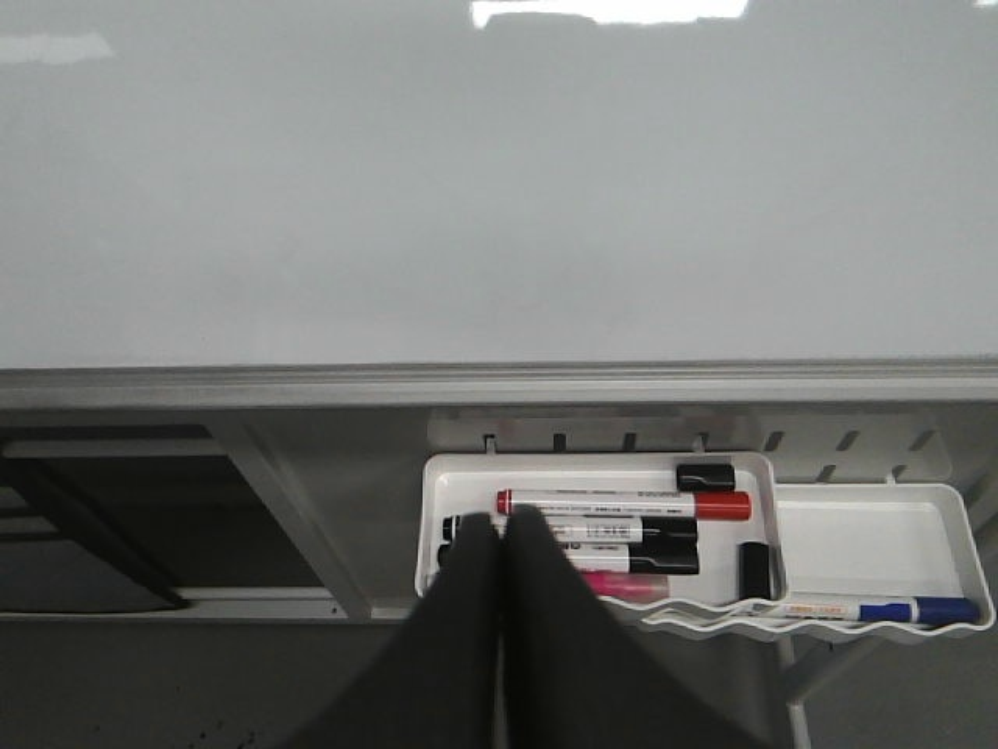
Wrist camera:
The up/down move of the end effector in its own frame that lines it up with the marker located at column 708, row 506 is 6.3 inches down.
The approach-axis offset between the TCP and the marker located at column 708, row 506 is 10.8 inches.
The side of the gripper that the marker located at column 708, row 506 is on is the right.
